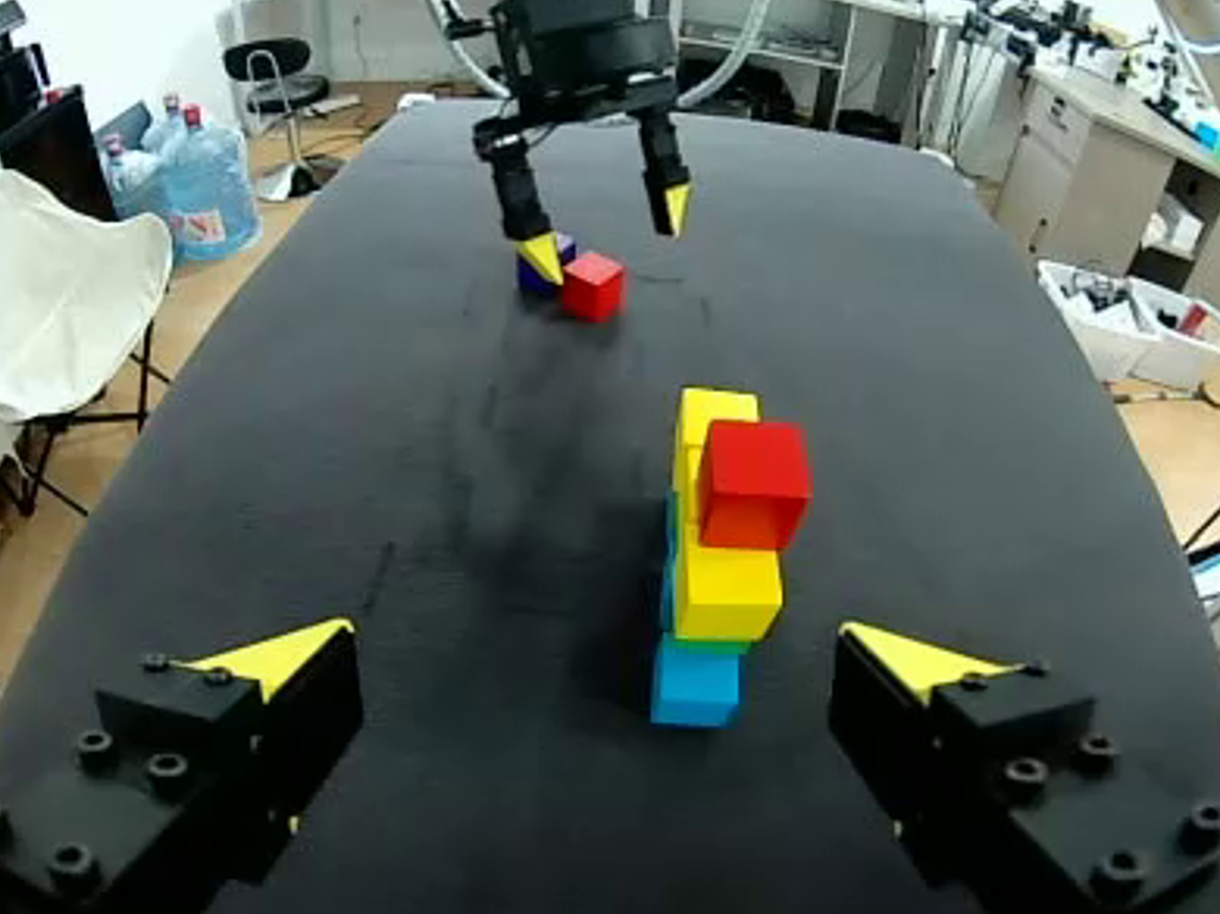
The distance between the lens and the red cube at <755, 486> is 0.194 m.
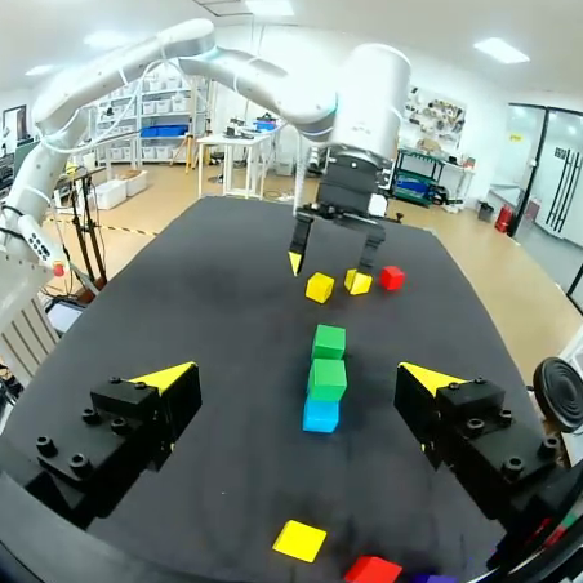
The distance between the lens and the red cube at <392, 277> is 0.456 m.
